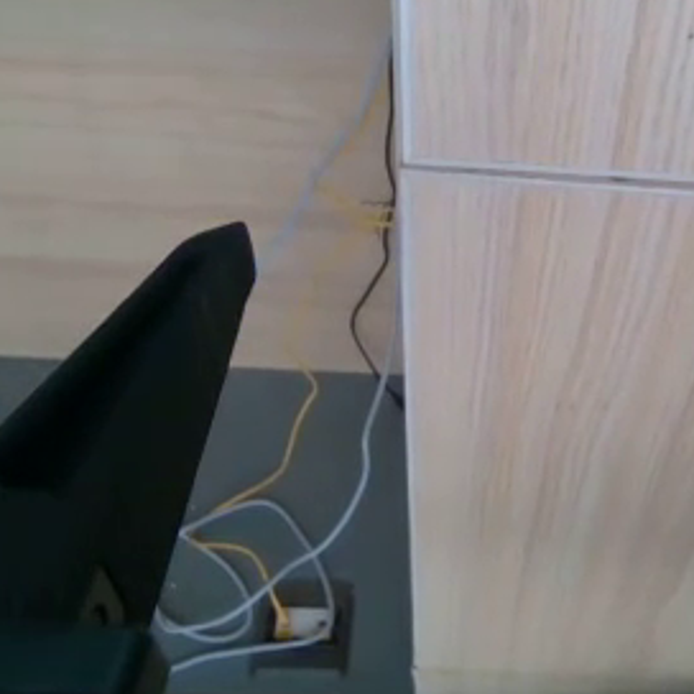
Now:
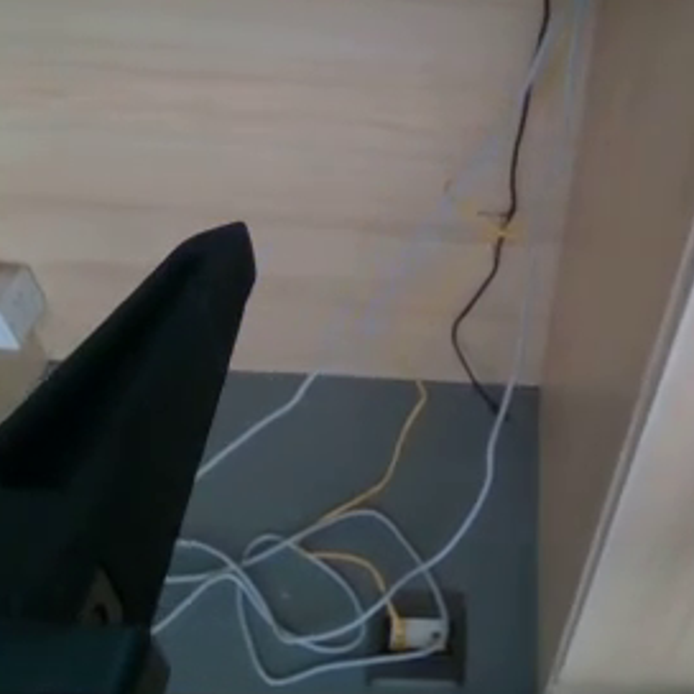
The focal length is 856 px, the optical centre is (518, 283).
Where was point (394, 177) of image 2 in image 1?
[274, 166]
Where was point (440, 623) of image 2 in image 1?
[326, 612]
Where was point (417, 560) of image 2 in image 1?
[307, 549]
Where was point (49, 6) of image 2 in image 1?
out of view
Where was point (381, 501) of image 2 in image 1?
[275, 491]
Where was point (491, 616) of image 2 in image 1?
[378, 606]
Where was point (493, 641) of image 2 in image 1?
[378, 631]
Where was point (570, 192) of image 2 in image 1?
hidden
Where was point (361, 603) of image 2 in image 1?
[247, 592]
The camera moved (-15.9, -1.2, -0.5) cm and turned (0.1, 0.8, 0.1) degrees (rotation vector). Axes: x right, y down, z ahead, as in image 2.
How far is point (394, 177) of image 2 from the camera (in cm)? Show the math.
In image 1: (274, 166)
Lens distortion: small
With the camera's turn undone = (274, 166) rotated by (-0.1, -0.8, -0.1) degrees = (261, 167)
Shift in x = 261 - 394 = -133 px
Pixels from centre = 261 - 518 = -257 px
Depth = (focal length * move right - pixels from centre * move ahead) / shift = (856 * (-15.9) - (-257) * (-0.5)) / (-133) = (-13610.4 - 128.5) / (-133) = -13738.9 / (-133) = 103.3 cm
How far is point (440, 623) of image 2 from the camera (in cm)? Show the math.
In image 1: (326, 612)
Lens distortion: small
With the camera's turn undone = (326, 612) rotated by (-0.1, -0.8, -0.1) degrees = (314, 615)
Shift in x = 314 - 440 = -126 px
Pixels from centre = 314 - 518 = -204 px
Depth = (focal length * move right - pixels from centre * move ahead) / shift = (856 * (-15.9) - (-204) * (-0.5)) / (-126) = (-13610.4 - 102) / (-126) = -13712.4 / (-126) = 108.8 cm
